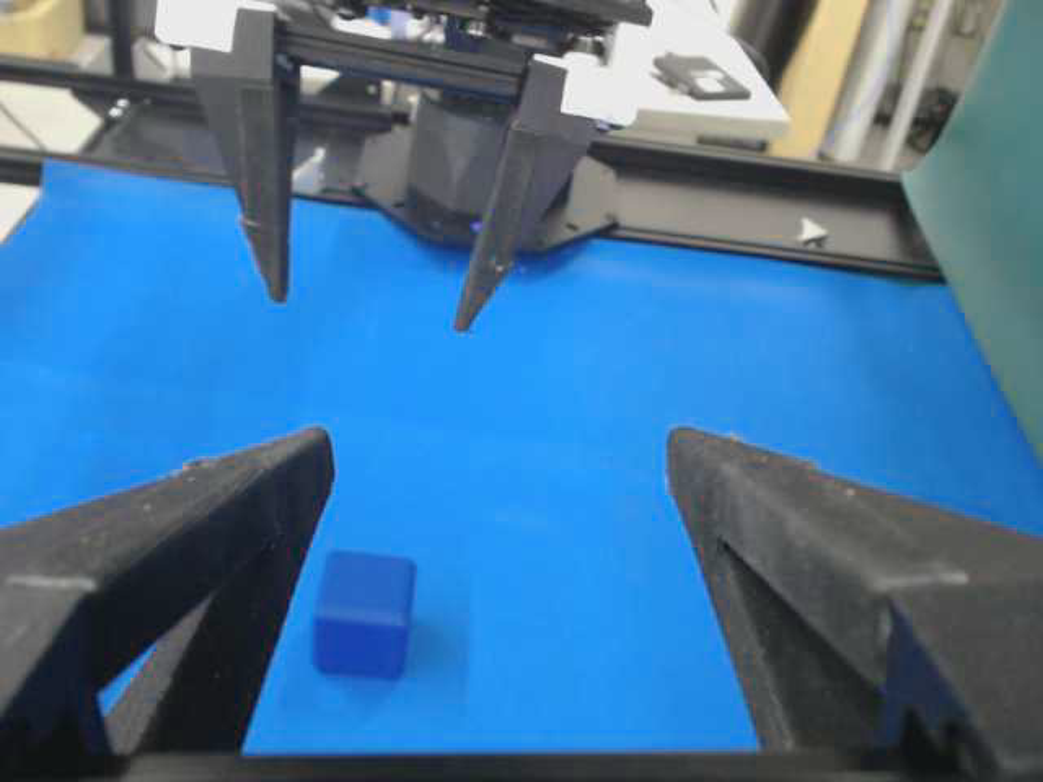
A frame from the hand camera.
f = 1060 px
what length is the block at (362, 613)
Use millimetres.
About 55mm

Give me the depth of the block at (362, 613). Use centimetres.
About 42.6cm

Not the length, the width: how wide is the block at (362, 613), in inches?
About 1.5in

